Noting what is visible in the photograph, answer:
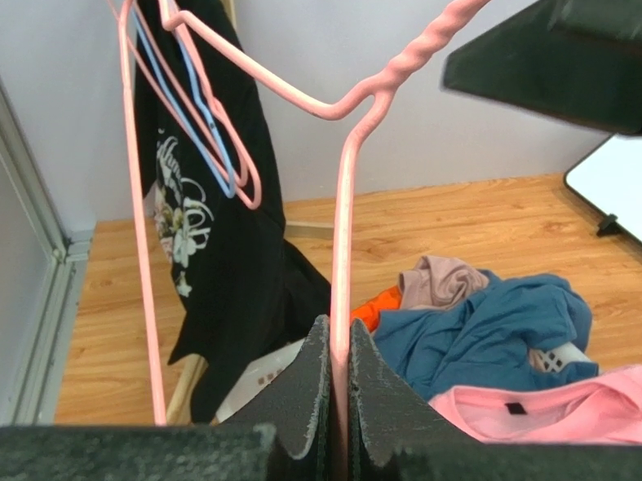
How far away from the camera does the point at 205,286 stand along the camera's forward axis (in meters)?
0.54

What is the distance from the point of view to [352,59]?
2.583 feet

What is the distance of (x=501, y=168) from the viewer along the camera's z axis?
959mm

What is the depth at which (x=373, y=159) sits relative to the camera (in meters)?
0.90

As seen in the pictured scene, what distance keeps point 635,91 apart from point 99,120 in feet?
2.44

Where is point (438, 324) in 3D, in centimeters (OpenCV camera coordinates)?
(12.7, 9.0, 56.3)

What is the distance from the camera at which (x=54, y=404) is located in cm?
64.1

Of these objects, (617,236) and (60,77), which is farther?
(617,236)

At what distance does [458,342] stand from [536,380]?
89 mm

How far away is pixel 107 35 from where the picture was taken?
714 millimetres

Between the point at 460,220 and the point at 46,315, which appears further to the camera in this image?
the point at 460,220

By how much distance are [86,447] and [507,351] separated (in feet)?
1.86

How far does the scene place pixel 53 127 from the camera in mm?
776

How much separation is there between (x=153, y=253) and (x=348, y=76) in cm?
40.0

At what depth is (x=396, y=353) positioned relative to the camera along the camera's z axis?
54.9 centimetres

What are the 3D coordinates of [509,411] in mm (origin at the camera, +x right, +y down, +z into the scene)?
(188, 171, 513)

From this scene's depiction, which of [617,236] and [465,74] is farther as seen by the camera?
[617,236]

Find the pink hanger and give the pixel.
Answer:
(343, 207)
